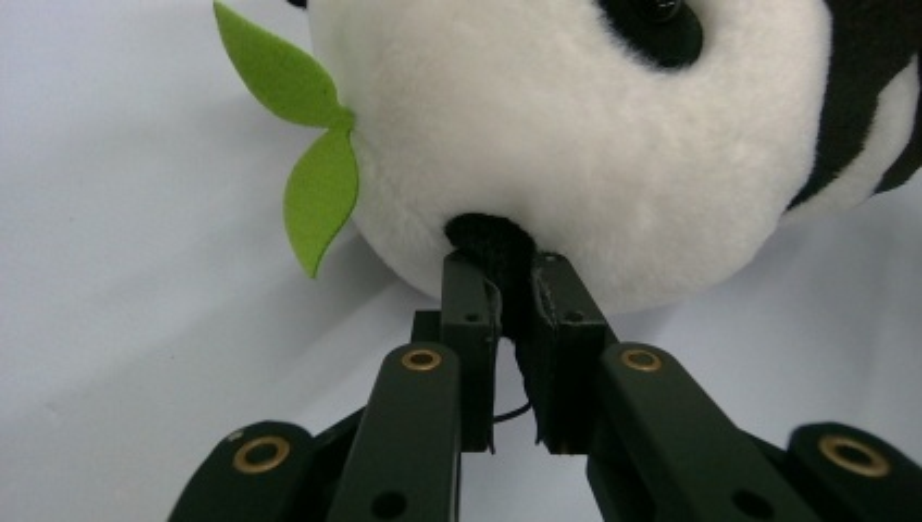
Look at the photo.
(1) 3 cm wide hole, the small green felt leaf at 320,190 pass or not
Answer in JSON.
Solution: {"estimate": true}
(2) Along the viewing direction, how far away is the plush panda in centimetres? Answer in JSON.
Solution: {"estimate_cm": 11.0}
